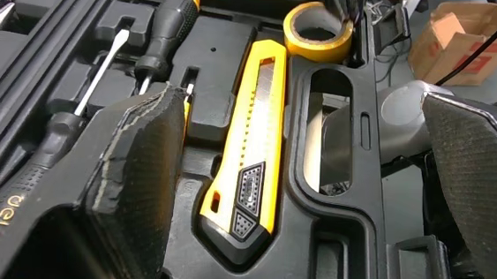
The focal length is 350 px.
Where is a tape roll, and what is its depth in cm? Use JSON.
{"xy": [309, 20], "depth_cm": 24.5}
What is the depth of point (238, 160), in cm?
18.1
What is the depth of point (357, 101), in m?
0.202
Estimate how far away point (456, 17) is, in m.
1.139
